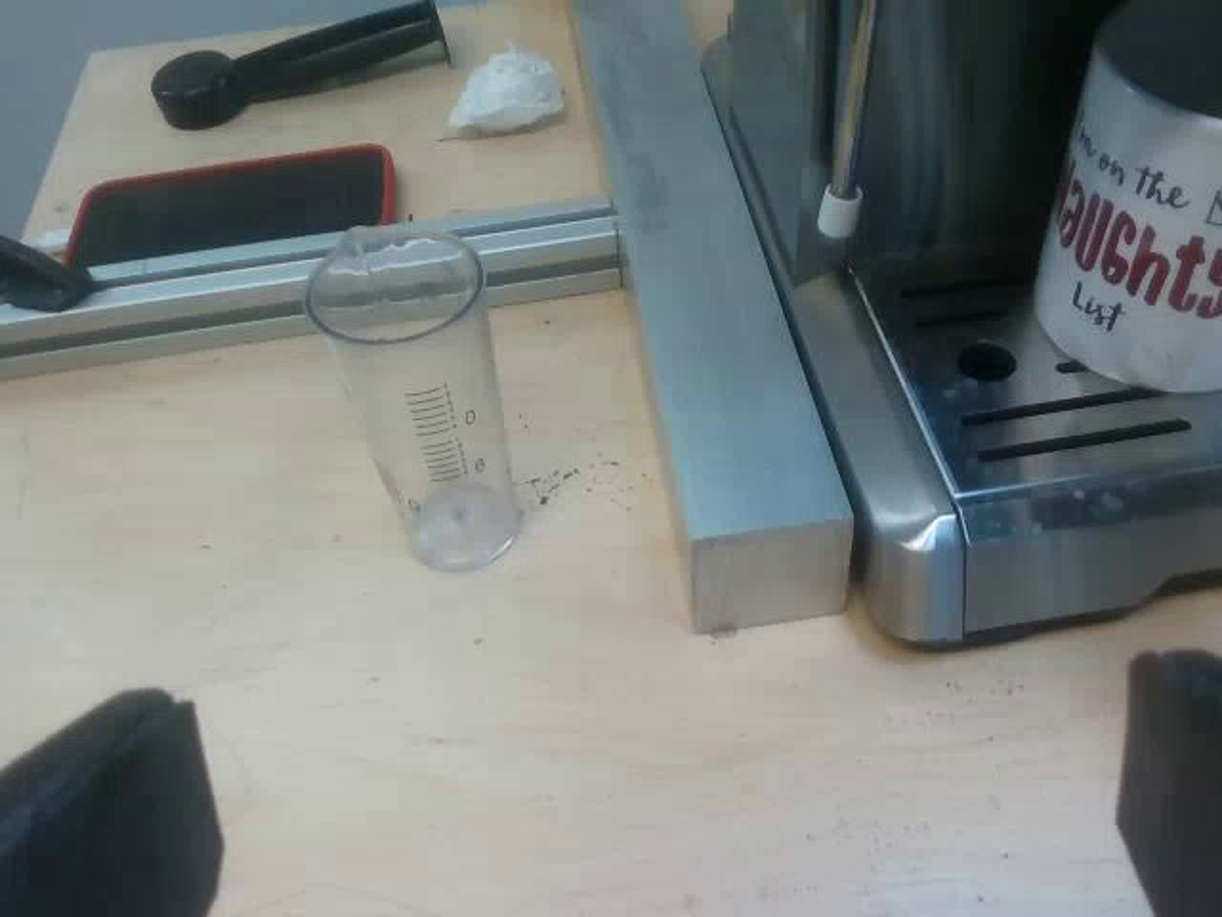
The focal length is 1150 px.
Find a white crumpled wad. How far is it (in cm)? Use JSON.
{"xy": [508, 86], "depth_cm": 57.7}
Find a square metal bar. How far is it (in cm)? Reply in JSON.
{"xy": [716, 383], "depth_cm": 39.0}
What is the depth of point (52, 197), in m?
0.57
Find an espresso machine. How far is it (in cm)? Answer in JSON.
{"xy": [917, 115], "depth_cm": 37.4}
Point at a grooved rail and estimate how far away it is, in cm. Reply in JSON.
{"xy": [287, 289], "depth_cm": 48.1}
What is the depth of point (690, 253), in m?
0.44
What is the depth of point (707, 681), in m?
0.37
